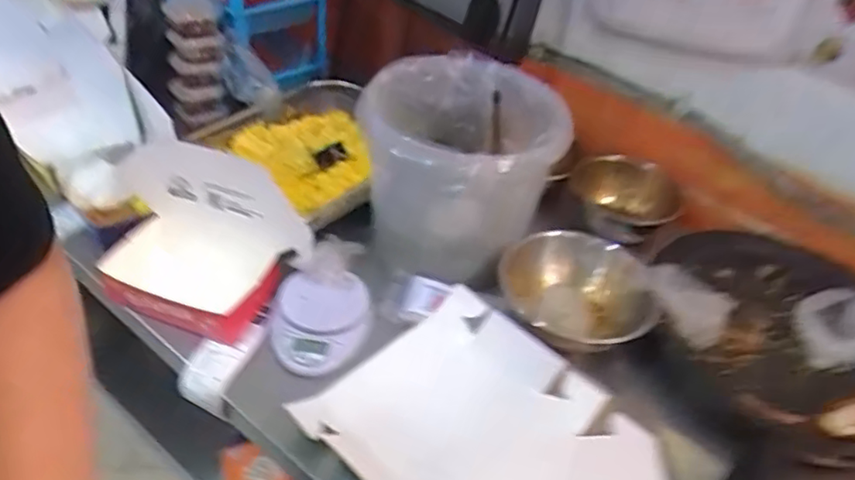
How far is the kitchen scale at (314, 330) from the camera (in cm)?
73.2
